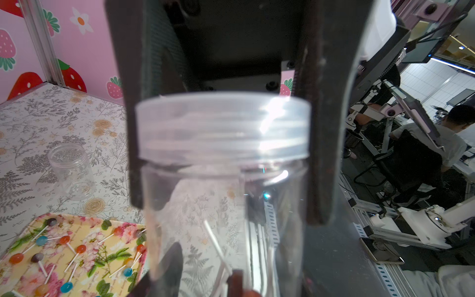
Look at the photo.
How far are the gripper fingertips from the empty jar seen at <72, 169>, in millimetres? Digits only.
398
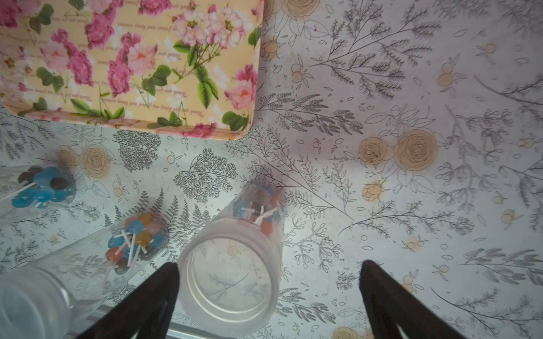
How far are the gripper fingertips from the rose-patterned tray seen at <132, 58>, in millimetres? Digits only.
247
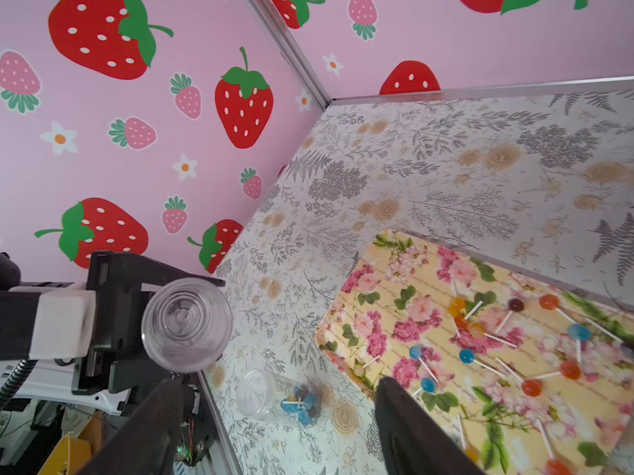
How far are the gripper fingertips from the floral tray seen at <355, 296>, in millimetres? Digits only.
379
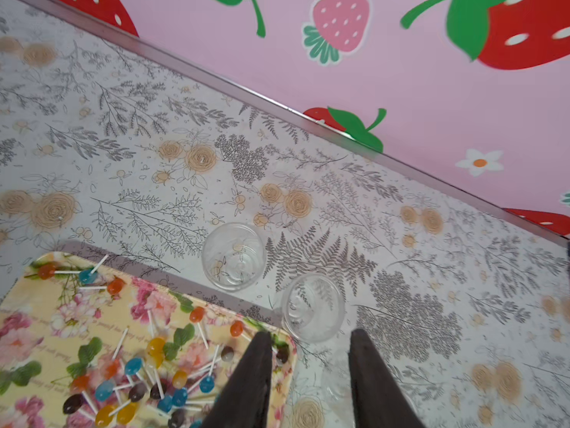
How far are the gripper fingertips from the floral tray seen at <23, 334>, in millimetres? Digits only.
339
